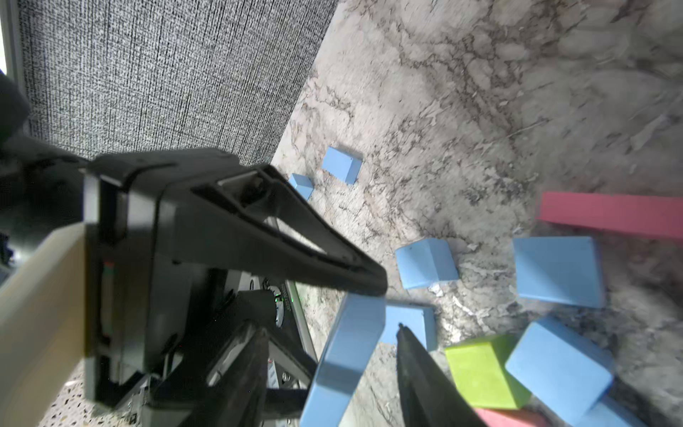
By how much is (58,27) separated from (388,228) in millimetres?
523

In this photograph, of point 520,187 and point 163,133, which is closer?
point 520,187

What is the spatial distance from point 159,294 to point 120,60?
48.5 centimetres

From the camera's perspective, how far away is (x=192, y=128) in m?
0.485

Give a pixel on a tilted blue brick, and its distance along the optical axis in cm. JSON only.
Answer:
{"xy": [344, 354], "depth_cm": 8.7}

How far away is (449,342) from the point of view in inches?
7.23

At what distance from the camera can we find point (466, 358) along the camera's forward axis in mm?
146

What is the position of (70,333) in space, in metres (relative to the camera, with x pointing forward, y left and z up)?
(0.072, 0.079, -0.036)

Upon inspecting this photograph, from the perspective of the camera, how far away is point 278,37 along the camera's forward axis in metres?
0.455

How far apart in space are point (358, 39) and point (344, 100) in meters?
0.082

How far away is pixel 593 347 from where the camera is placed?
0.384ft

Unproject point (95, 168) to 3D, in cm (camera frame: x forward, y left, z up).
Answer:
(6.7, 6.7, 1.0)

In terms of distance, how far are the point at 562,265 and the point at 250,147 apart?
557 mm

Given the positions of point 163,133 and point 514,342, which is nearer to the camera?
point 514,342

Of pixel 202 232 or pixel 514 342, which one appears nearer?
pixel 202 232

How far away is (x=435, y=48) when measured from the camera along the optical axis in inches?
9.21

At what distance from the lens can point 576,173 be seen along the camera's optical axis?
141 millimetres

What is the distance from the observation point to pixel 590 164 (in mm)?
137
